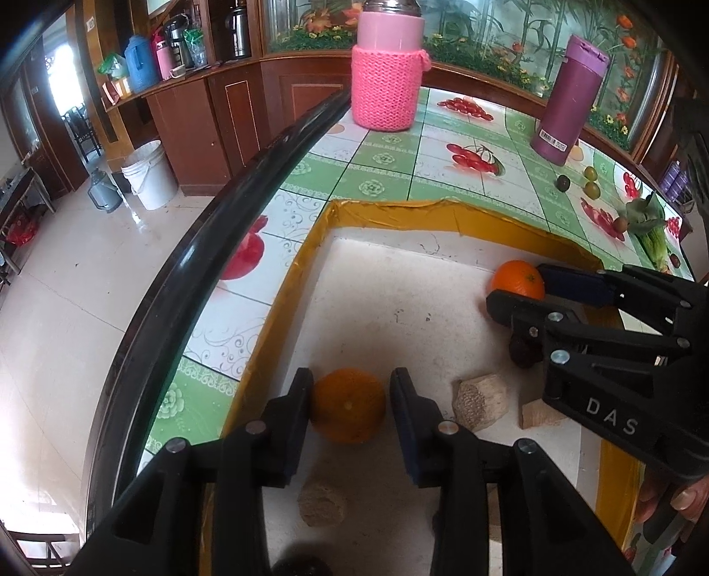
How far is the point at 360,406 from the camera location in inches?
3.78

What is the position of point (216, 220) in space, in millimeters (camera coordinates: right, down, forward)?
(-97, -61, 173)

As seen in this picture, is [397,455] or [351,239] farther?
[351,239]

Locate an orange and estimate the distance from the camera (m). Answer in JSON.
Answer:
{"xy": [348, 406], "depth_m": 0.096}

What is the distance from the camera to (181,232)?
3.919 feet

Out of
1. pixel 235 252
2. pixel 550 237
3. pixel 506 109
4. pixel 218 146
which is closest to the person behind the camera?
pixel 550 237

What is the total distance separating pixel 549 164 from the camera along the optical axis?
27.1cm

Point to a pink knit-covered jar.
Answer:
[386,71]

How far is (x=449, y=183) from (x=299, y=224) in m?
0.138

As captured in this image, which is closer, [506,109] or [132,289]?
[506,109]

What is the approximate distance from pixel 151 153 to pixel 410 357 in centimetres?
169.3

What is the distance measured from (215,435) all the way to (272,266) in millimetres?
103

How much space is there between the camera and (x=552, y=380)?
0.065 m

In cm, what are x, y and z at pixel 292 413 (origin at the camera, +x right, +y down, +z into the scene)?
(-1.9, 3.6, 8.5)

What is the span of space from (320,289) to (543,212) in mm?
228

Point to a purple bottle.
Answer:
(567,102)

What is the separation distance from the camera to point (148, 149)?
1.088 meters

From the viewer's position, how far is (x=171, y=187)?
50.77 inches

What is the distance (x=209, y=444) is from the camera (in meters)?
0.071

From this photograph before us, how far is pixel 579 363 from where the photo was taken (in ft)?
0.199
